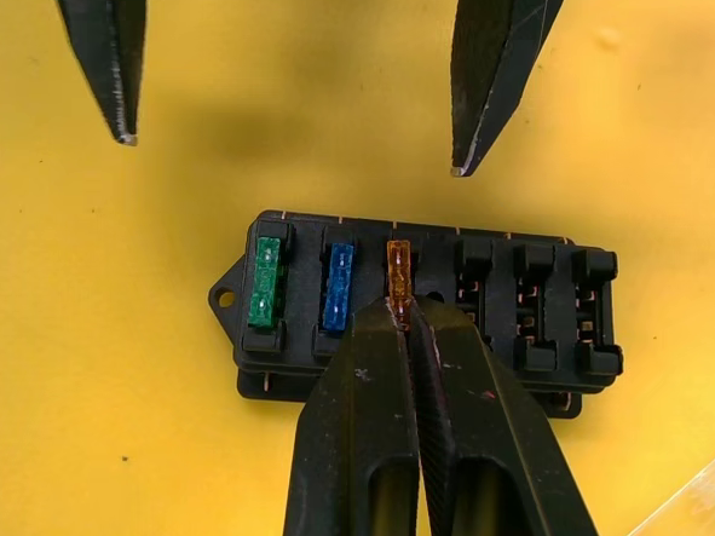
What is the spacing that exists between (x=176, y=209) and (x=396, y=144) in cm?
7.0

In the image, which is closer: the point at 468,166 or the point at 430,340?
the point at 430,340

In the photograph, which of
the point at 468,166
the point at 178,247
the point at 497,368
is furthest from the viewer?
the point at 178,247

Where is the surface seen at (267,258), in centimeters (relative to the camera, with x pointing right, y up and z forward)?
(-2.2, 0.2, 11.5)

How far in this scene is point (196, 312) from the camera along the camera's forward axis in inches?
5.16

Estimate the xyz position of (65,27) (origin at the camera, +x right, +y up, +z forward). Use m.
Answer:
(-0.053, 0.043, 0.084)

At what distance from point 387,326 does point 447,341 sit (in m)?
0.011

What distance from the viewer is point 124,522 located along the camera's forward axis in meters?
0.117

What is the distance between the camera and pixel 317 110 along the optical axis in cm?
14.9

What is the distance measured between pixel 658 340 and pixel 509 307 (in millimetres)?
62

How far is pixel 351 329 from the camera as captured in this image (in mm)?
79

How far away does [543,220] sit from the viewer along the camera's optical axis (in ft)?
0.501

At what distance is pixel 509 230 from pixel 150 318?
0.364ft

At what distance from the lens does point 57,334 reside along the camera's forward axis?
0.125 meters

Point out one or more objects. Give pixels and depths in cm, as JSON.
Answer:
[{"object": "orange fuse", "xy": [397, 259], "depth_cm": 11.0}, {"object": "blue fuse", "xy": [335, 287], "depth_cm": 11.6}, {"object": "green fuse", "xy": [263, 292], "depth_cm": 11.3}]

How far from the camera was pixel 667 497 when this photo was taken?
0.450 ft

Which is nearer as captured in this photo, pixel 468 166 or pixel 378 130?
pixel 468 166

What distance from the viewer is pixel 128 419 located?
123mm
